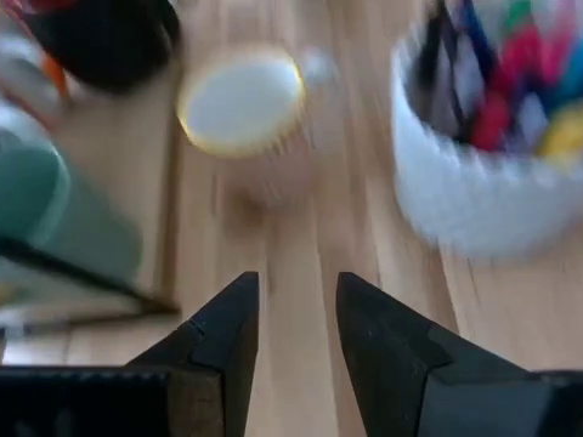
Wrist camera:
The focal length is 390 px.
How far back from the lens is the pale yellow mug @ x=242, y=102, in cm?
27.2
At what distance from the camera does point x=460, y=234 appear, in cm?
26.0
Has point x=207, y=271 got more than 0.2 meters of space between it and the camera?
Yes.
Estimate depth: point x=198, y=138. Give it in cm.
25.4
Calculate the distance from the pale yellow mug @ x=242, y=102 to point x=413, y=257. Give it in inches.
6.6
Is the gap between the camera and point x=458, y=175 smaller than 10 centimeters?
No.
